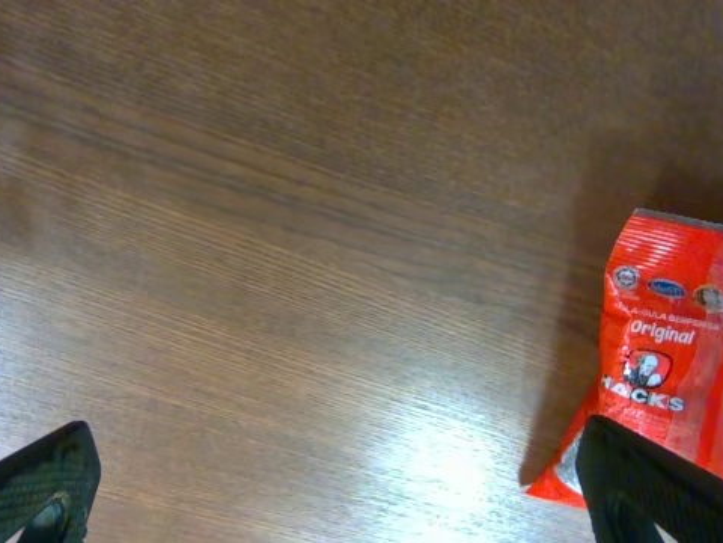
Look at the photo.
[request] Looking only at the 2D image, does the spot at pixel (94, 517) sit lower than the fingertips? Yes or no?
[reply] yes
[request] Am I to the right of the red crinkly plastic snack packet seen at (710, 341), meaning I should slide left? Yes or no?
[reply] no
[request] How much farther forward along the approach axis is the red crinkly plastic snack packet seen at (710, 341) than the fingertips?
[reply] ~3.6 inches
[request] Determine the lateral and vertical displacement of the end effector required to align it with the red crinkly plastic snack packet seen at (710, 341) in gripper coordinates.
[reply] 5.9 inches right, 1.5 inches down
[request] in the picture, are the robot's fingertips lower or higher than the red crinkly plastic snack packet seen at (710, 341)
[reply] lower
